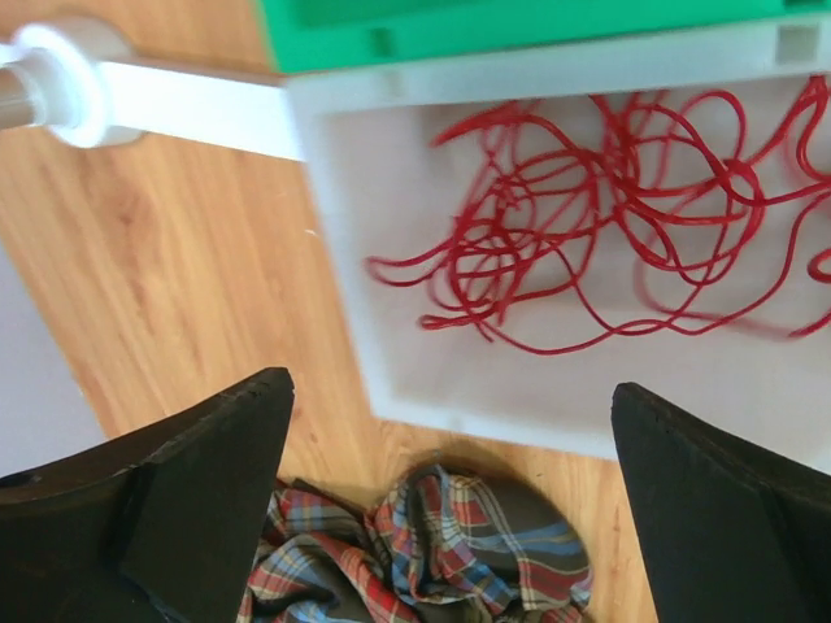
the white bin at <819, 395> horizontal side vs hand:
Right.
